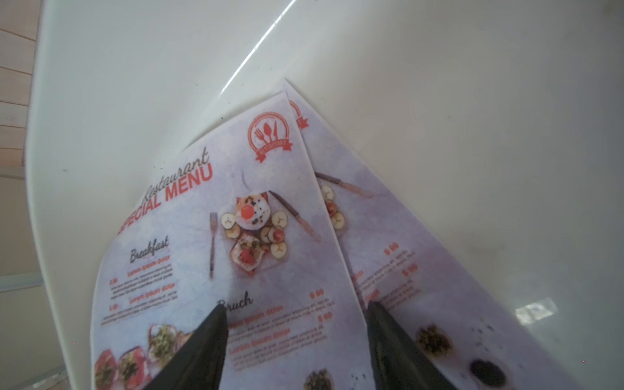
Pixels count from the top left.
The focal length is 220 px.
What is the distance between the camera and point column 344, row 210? Around 100 mm.
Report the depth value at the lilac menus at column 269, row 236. Around 99 mm.
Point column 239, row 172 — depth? Around 107 mm.
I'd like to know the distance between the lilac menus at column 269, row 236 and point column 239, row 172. Around 33 mm.
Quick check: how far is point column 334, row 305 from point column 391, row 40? Around 101 mm.
